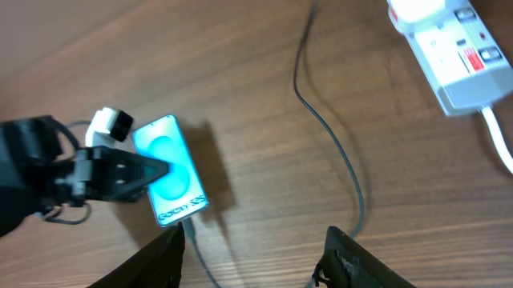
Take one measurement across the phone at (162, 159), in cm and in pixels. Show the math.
Real span ≈ 14.2 cm
Edge pixels: (149, 123), (184, 217)
Span in pixels = √((184 − 149)² + (217 − 123)²) = 100 px
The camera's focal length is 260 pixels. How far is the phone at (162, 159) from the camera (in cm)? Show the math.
Distance = focal length × real span ÷ span in pixels = 260 × 14.2 ÷ 100 = 36.9 cm
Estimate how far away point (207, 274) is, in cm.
34.9
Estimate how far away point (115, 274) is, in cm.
6.0
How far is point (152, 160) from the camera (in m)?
0.338
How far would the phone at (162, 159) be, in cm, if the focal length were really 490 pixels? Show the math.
Distance = focal length × real span ÷ span in pixels = 490 × 14.2 ÷ 100 = 69.6 cm
